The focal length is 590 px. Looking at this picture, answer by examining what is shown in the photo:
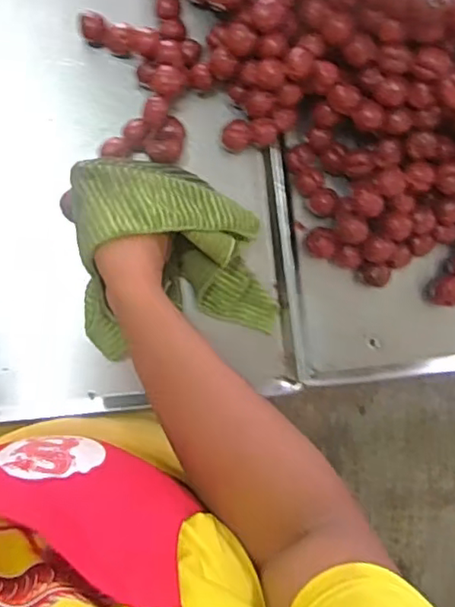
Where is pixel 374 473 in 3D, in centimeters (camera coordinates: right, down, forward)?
(35.5, 41.1, 156.7)

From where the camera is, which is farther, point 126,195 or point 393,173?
point 393,173

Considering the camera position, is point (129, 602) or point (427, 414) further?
point (427, 414)

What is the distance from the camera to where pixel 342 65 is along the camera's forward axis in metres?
0.650

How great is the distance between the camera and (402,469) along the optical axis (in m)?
1.537

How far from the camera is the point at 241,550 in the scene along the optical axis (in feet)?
1.596

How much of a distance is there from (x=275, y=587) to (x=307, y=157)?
0.442 meters

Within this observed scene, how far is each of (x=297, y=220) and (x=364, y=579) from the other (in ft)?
1.405

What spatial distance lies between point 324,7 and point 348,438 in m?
1.157

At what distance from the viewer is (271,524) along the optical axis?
486mm

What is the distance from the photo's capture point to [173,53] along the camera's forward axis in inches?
25.31

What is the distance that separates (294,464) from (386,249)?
309 millimetres

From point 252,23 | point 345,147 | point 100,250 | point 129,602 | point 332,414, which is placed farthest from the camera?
point 332,414

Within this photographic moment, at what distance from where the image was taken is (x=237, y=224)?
62.0 centimetres

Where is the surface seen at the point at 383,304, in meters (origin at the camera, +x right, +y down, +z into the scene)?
(0.185, -0.002, 0.746)

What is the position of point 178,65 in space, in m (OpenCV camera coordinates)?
(-0.055, -0.272, 0.645)

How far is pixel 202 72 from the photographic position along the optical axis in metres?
0.654

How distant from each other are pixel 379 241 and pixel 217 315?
202 millimetres

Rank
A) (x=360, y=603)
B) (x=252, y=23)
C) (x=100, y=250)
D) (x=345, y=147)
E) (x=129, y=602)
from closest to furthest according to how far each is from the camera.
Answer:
1. (x=129, y=602)
2. (x=360, y=603)
3. (x=100, y=250)
4. (x=252, y=23)
5. (x=345, y=147)

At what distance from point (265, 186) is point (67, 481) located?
41.4 centimetres

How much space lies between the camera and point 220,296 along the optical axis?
67.7cm

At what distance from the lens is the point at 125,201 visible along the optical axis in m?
0.562

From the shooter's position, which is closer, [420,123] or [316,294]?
[420,123]
